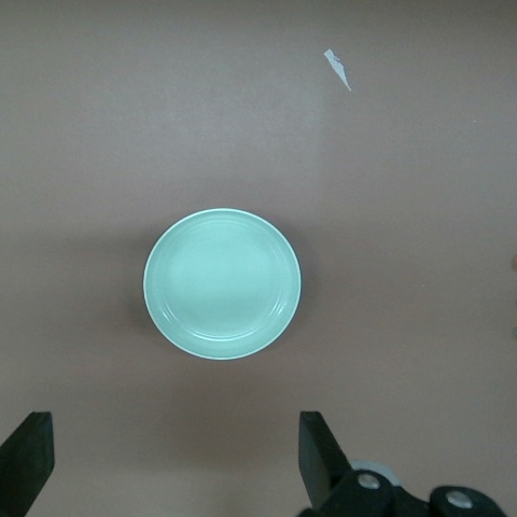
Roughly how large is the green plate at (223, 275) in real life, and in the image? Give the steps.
Physical size ≈ 19.7 cm
Opposite edges: (143, 284), (299, 284)
Size in the image = 299 - 143 = 156 px
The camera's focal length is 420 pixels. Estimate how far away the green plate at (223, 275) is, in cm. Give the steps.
Depth = focal length * physical size / size in the image = 420 * 19.7 / 156 = 53.0 cm
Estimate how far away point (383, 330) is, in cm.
56.7
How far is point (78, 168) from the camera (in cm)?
52.0
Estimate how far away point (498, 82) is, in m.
0.501
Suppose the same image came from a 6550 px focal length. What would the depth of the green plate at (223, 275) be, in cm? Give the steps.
Depth = focal length * physical size / size in the image = 6550 * 19.7 / 156 = 827.1 cm
